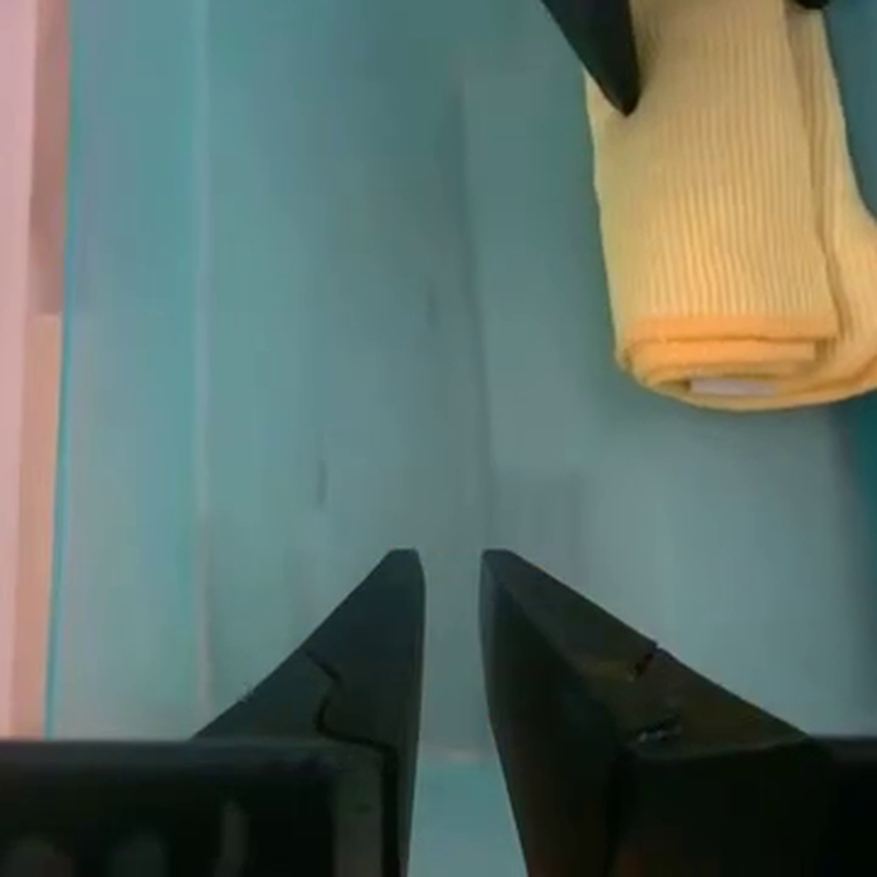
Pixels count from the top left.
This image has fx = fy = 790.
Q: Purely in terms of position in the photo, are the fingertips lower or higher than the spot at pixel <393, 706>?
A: The fingertips are higher in the photo.
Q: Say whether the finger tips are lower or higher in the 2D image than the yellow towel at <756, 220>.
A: The finger tips are lower in the 2D image.
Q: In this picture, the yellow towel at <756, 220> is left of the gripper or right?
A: Pretty sure it's right.
